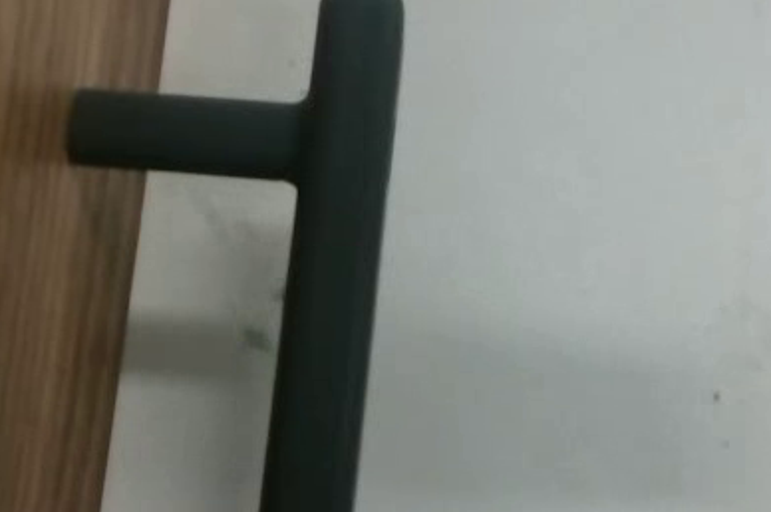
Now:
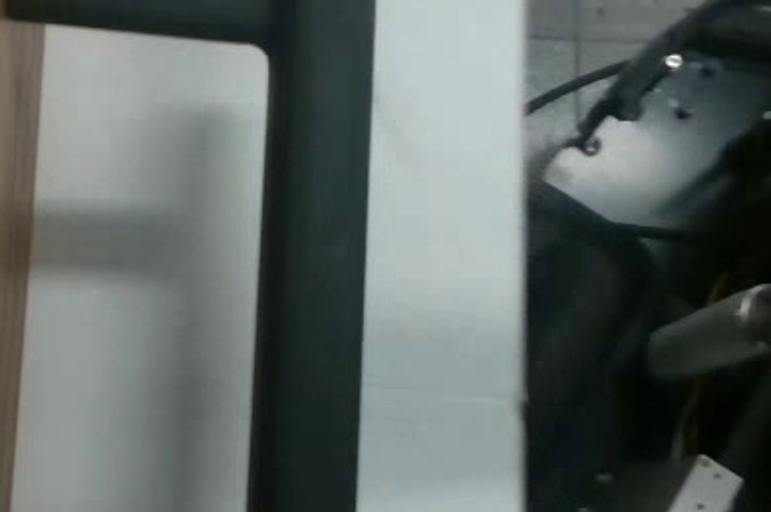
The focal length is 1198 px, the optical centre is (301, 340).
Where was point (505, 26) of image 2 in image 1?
out of view
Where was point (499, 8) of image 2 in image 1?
out of view
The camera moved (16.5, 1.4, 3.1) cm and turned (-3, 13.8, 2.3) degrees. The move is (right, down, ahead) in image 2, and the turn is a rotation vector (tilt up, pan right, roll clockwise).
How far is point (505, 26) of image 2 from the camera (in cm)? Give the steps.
Same point in image 1: out of view, so can't triangulate
Depth by eye ≈ 26.3 cm
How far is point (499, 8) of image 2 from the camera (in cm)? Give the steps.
Same point in image 1: out of view, so can't triangulate
Depth by eye ≈ 26.4 cm
